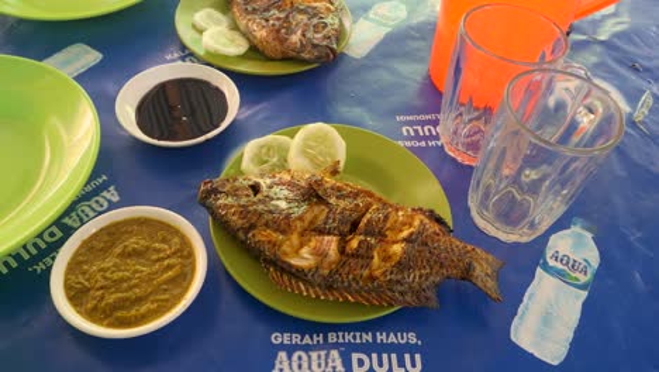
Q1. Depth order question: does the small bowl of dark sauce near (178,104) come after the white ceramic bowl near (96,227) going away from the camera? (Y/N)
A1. Y.

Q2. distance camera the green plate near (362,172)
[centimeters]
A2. 51.6cm.

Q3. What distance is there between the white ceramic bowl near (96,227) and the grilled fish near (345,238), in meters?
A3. 0.174m.

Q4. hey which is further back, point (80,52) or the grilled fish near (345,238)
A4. Point (80,52).

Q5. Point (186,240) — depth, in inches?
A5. 17.6in.

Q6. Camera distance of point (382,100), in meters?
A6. 0.586m.

